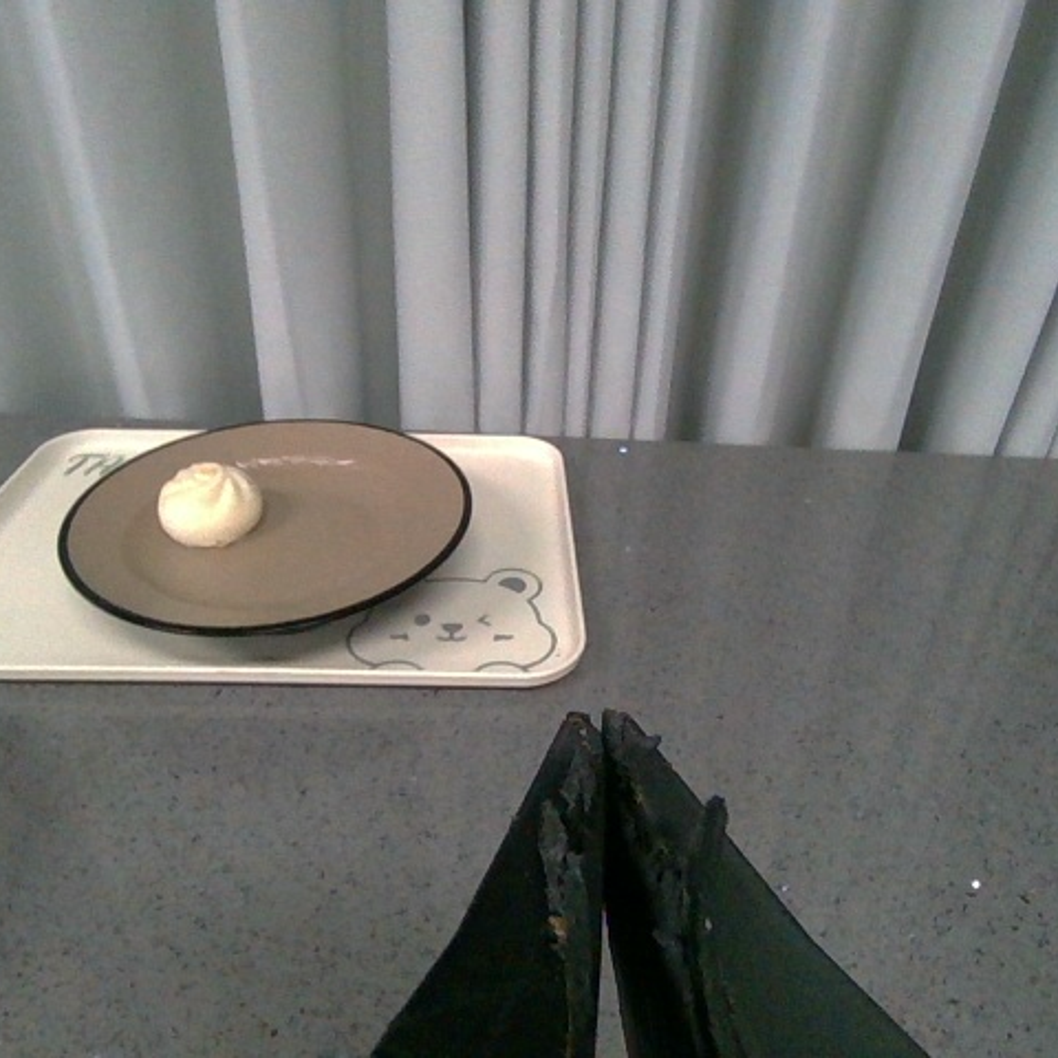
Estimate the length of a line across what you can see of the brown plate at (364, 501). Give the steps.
Real size ≈ 22.4 cm
Edges: (62, 527), (466, 527)
Apparent size = 466 − 62 = 404 px
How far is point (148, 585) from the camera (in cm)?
45.3
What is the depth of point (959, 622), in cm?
50.2
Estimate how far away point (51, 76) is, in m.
0.553
